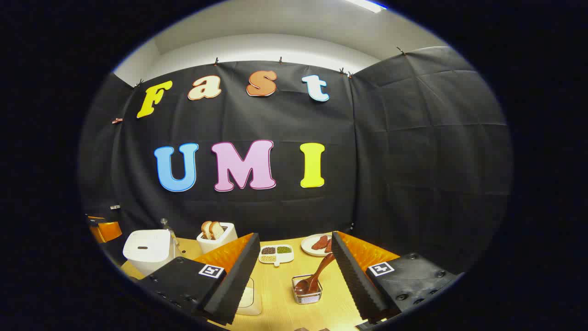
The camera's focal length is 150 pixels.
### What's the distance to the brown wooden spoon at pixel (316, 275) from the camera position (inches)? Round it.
13 inches

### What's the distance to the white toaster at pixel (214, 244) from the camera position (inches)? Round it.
17 inches

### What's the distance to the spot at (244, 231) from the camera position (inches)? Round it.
31 inches

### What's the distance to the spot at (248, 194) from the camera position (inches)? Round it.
31 inches

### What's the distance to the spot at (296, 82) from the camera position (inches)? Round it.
36 inches

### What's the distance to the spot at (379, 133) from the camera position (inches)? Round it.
33 inches

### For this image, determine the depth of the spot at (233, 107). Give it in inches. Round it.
29 inches

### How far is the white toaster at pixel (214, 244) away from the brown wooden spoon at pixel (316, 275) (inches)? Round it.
15 inches

